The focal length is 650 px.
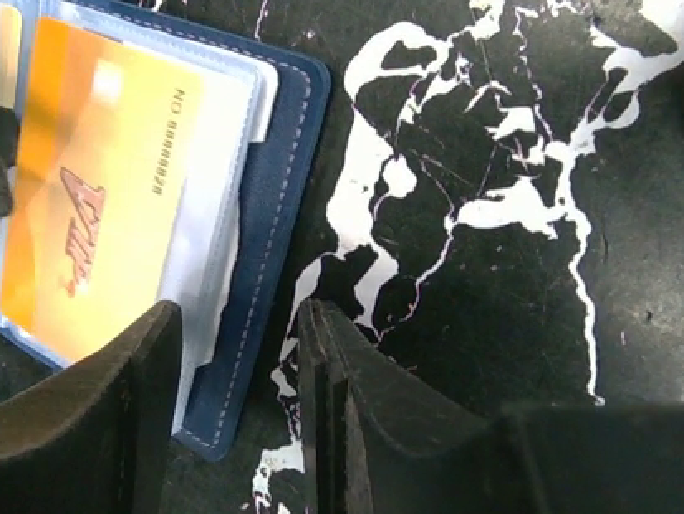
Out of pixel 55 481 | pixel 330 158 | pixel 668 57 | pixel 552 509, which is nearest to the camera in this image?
pixel 552 509

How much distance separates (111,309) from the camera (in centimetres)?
16.1

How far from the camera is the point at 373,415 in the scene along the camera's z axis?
0.080 meters

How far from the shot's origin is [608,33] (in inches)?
4.72

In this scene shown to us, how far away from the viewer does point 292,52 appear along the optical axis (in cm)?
14.0

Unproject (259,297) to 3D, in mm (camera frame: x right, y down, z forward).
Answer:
(-20, 10, 153)

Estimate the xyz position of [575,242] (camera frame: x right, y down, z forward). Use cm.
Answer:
(4.5, -0.3, 13.1)

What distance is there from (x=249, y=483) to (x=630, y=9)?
0.139m

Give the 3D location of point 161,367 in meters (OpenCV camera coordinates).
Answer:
(-0.033, 0.020, 0.118)

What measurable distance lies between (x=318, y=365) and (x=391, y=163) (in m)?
0.052

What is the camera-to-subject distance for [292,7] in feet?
0.452

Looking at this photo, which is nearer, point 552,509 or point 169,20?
point 552,509

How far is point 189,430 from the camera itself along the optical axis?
0.561ft

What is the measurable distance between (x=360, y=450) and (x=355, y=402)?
16 mm

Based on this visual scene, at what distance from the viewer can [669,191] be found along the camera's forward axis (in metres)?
0.123

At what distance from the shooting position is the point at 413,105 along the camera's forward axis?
13.4 cm

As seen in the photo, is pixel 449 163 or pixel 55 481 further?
pixel 449 163

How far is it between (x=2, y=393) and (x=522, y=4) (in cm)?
18.5

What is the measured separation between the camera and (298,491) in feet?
0.551

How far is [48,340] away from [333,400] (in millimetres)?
115

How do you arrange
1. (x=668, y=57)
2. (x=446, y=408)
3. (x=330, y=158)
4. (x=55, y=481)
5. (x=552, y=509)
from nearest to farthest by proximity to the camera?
(x=552, y=509) → (x=55, y=481) → (x=446, y=408) → (x=668, y=57) → (x=330, y=158)

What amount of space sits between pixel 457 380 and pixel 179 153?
8.0 centimetres
